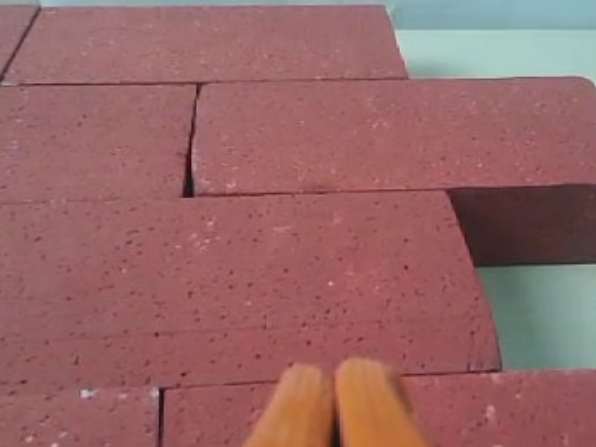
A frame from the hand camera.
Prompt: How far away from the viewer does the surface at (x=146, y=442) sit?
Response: Approx. 277 millimeters.

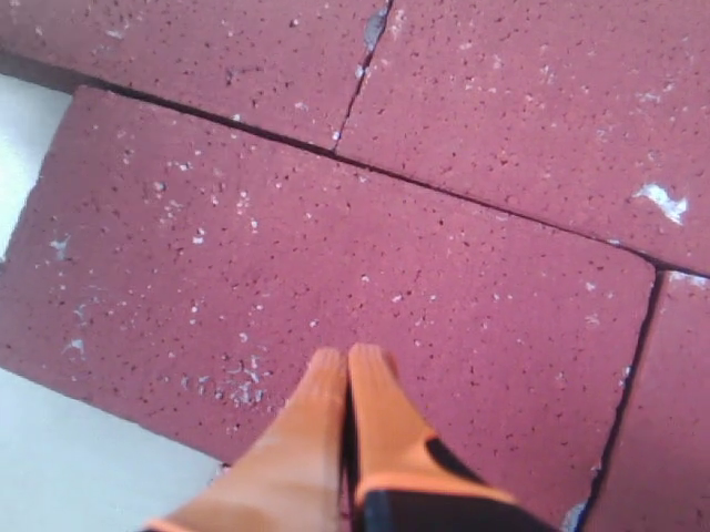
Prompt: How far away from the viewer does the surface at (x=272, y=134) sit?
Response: Approx. 216 millimeters.

